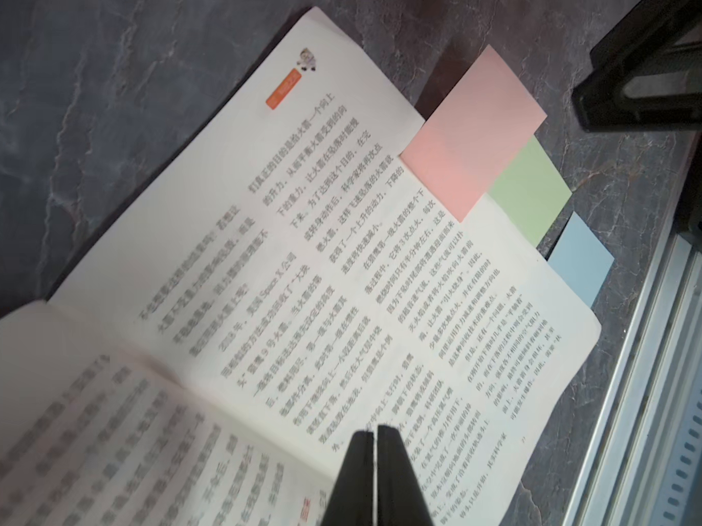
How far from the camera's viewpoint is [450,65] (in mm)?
195

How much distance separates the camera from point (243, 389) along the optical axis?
0.556 feet

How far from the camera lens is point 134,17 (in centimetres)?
15.4

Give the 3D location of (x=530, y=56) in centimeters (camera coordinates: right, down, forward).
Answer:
(11.8, -12.6, 21.0)

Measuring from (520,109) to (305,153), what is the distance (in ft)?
0.401

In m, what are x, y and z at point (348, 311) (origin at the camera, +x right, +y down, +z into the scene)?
(0.000, 0.023, 0.181)

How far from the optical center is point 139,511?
0.434 feet

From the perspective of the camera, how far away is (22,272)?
0.150 metres

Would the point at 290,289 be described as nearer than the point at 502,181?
Yes

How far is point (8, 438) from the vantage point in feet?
0.401

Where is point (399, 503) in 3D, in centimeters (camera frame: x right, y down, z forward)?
(1.0, 4.4, 6.8)

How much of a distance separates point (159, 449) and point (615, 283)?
29.4 centimetres

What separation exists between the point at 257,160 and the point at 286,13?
71 mm

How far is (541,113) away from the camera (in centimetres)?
18.6

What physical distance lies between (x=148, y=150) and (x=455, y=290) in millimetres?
169

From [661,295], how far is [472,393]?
0.188 meters

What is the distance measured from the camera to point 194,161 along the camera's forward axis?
16.1 cm

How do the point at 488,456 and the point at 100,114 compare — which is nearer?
the point at 100,114

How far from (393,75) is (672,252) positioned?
10.28 inches

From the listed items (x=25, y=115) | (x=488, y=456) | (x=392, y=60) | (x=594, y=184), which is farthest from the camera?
(x=594, y=184)

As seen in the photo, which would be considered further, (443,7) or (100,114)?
(443,7)

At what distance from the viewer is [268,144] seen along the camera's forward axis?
0.554 ft

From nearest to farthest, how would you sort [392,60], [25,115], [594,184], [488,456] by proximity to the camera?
[25,115], [392,60], [488,456], [594,184]
